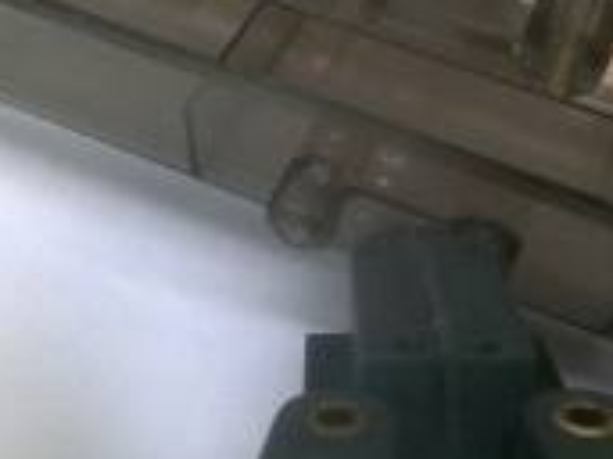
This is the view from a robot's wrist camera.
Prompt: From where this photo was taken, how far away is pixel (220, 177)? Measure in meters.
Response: 0.134 m

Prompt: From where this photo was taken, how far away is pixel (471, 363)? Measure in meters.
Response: 0.074 m

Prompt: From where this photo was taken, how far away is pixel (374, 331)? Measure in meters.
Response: 0.080 m

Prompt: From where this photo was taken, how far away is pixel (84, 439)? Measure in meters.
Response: 0.112 m

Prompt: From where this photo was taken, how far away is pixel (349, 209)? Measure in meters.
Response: 0.105 m

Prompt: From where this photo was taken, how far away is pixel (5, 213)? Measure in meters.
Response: 0.132 m

